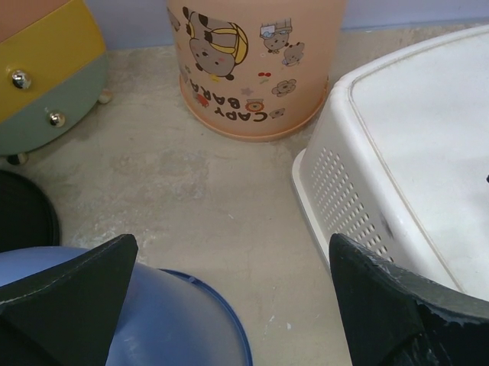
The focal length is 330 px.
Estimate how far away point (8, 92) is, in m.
0.375
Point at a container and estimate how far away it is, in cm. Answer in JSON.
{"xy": [255, 46], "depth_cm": 33.6}
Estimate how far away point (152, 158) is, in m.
0.486
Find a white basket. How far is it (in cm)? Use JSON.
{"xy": [451, 110], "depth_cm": 29.0}
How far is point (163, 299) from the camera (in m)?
0.185
